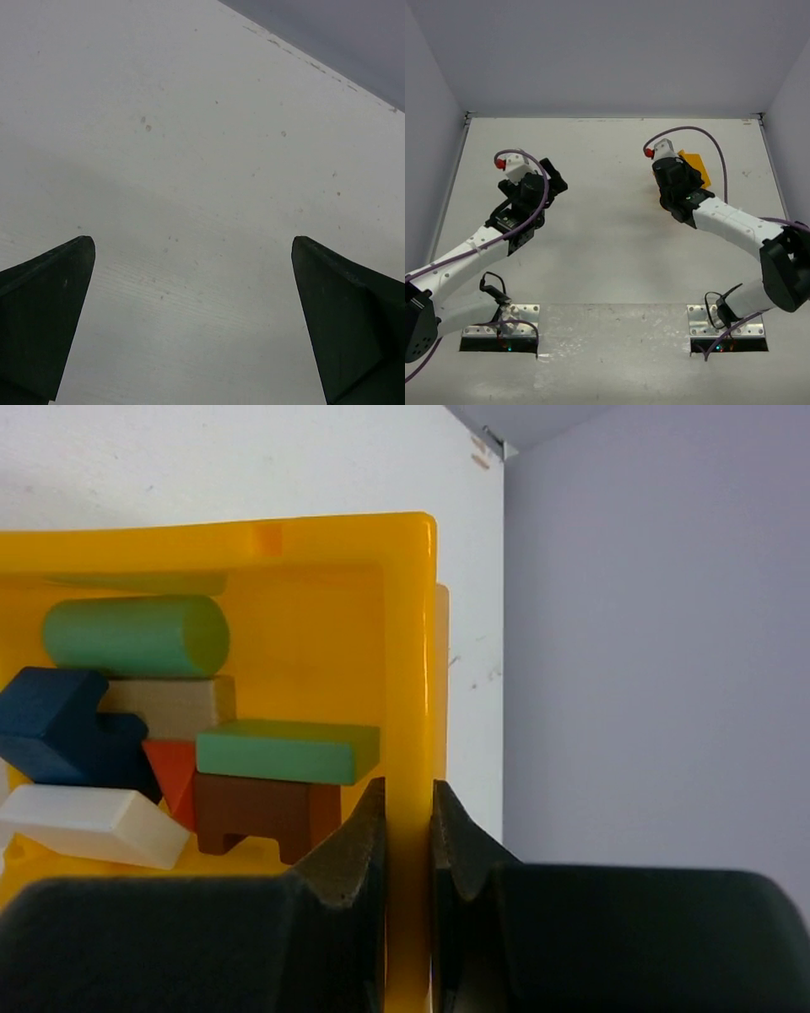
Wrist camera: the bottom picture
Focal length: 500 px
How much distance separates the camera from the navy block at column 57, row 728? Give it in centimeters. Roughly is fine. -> 13 cm from the camera.
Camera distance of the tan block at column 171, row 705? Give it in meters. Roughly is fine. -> It's 0.16 m away.
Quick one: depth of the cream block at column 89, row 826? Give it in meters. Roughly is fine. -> The cream block at column 89, row 826 sits about 0.14 m away.
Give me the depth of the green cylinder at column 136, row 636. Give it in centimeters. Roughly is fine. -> I'd say 15 cm.
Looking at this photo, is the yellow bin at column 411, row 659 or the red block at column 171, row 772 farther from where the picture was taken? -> The red block, by depth.
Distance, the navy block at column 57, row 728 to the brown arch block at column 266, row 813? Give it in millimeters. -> Roughly 60 mm.
